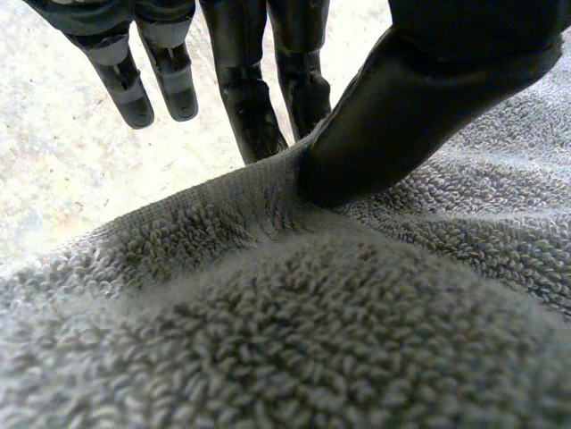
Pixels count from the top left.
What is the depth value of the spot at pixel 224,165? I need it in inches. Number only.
21.3
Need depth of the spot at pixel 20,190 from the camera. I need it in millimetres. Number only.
429
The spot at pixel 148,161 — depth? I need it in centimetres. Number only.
49.2
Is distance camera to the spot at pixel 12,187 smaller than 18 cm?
no
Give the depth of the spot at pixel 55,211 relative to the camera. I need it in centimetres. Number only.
44.6
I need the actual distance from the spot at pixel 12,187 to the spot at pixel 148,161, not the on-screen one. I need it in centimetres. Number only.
16.2
